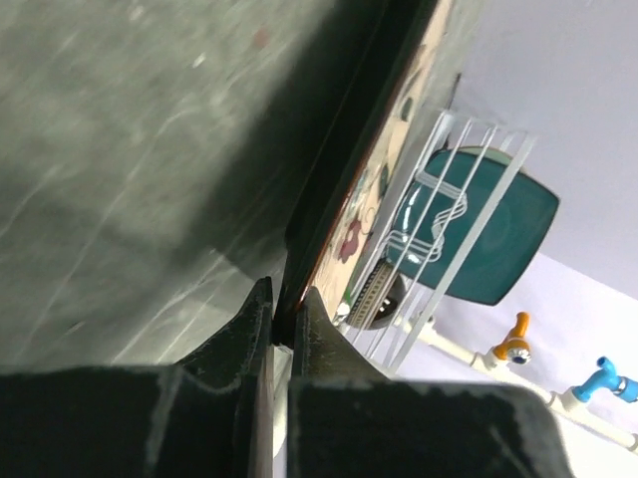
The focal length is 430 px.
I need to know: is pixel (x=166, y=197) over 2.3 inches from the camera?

yes

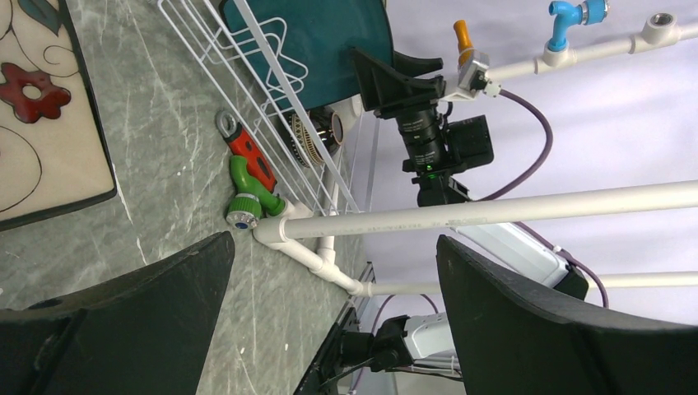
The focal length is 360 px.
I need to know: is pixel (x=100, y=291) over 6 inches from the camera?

no

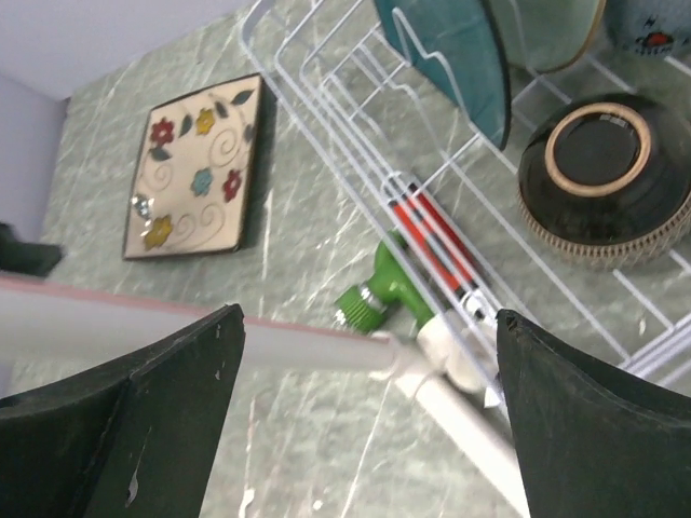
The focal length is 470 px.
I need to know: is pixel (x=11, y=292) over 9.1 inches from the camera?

no

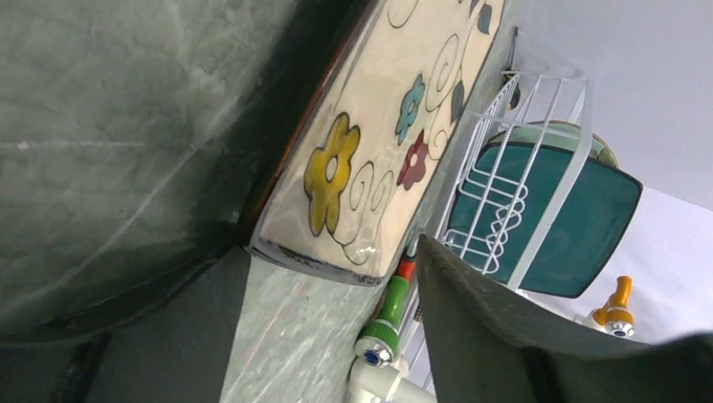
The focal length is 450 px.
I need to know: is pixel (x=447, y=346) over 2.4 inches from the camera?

yes

